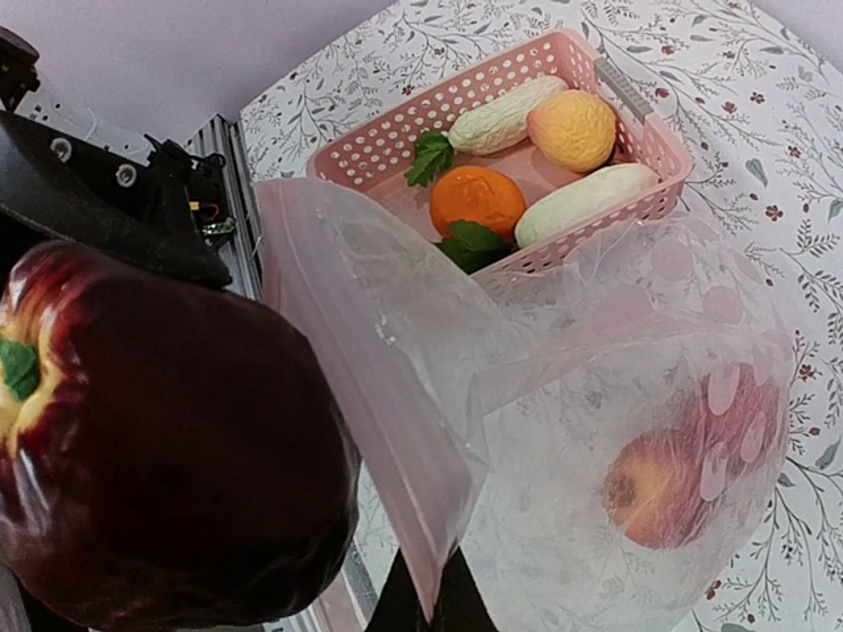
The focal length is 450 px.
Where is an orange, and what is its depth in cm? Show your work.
Position in the image: (472, 194)
Opposite edges: (432, 198), (525, 208)
Size in pixels = sqrt((525 - 432)^2 + (208 - 198)^2) = 94 px
Physical size: about 7.9 cm
Distance = focal length * physical size / size in pixels = 450 * 7.9 / 94 = 37.8 cm
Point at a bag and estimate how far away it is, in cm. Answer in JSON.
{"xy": [610, 385], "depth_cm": 29.1}
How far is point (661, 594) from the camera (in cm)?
23.8
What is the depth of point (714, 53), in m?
0.37
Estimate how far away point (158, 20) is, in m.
0.51
